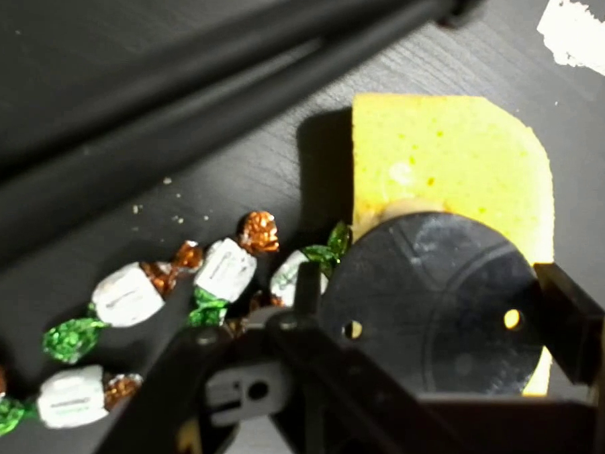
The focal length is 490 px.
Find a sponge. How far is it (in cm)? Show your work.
Pixel: (450, 157)
Endpoints: (354, 176), (551, 181)
Span in the image = √((551 − 354)² + (181 − 176)²) = 197 px
Actual span ≈ 6.7 cm
Depth = focal length × actual span ÷ span in the image = 490 × 6.7 ÷ 197 = 16.7 cm
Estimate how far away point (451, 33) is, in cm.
22.8
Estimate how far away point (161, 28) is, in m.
0.189
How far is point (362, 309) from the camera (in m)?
0.142
